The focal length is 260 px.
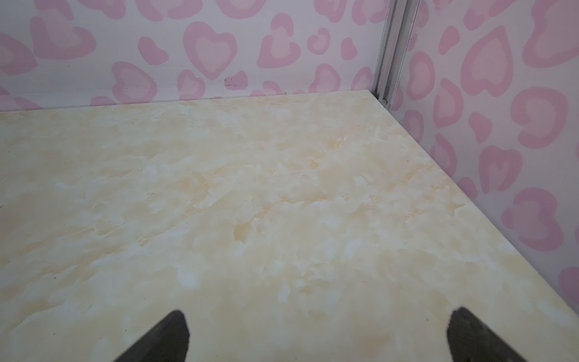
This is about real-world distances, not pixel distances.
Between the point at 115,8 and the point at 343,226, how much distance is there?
0.38 m

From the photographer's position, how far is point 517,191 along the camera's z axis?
0.28 metres

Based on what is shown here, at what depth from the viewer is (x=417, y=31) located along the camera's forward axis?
0.40 metres

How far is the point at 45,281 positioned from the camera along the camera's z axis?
210 millimetres

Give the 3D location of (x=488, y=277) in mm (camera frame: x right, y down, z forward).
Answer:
(167, 76, 207)

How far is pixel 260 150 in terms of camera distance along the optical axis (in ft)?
1.06

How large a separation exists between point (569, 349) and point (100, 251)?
355 millimetres

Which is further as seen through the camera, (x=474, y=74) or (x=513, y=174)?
(x=474, y=74)

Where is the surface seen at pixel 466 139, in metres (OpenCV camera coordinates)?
(0.244, -0.054, 0.338)

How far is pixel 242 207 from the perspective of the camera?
26.0 centimetres

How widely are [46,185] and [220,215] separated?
0.17 m

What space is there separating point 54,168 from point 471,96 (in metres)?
0.48

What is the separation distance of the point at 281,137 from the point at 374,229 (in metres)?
0.17

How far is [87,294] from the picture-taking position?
0.666 ft

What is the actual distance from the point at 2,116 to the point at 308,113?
0.38 meters

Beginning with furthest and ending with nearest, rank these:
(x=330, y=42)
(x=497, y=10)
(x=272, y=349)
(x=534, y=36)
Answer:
(x=330, y=42) → (x=497, y=10) → (x=534, y=36) → (x=272, y=349)

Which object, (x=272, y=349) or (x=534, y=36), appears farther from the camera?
(x=534, y=36)

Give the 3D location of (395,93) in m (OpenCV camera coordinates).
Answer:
(0.201, -0.153, 0.473)

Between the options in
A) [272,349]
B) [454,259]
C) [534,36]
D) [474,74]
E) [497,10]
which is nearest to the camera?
[272,349]

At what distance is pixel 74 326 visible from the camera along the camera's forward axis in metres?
0.19

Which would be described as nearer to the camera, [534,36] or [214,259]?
[214,259]

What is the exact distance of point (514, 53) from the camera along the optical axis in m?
0.26

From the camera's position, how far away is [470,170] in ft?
1.11
